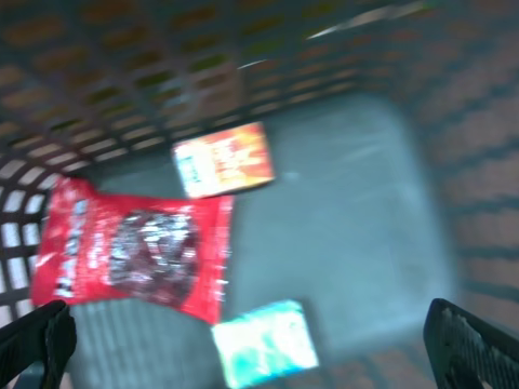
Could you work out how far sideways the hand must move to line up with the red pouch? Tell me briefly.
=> Estimate: 0.104 metres to the left.
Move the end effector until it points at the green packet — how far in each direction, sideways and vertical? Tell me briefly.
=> Approximately 0.011 metres to the right and 0.167 metres down.
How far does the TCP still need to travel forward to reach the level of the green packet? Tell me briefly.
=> 0.140 metres more.
